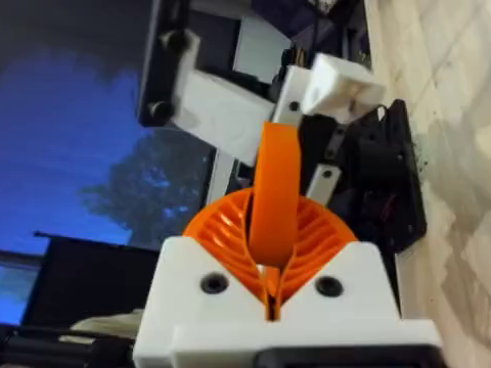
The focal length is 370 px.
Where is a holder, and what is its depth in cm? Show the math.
Pixel: (339, 84)
Opposite edges: (336, 118), (353, 62)
Size in the image = sqrt((353 - 336)^2 + (118 - 62)^2) = 59 px
True size: about 3.9 cm
Distance from the camera = focal length * true size / size in the image = 370 * 3.9 / 59 = 24.5 cm
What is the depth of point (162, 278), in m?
0.125
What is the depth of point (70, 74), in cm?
233.3
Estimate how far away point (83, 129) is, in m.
2.226
